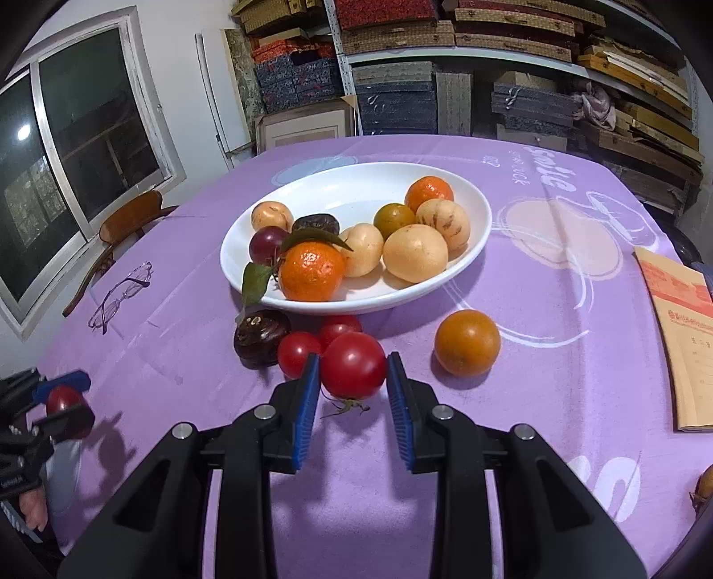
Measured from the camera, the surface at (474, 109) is 100 centimetres away.
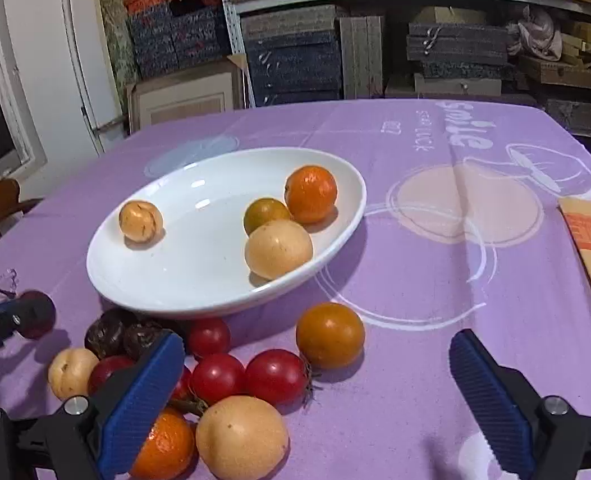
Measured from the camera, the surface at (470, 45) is 103 centimetres away.
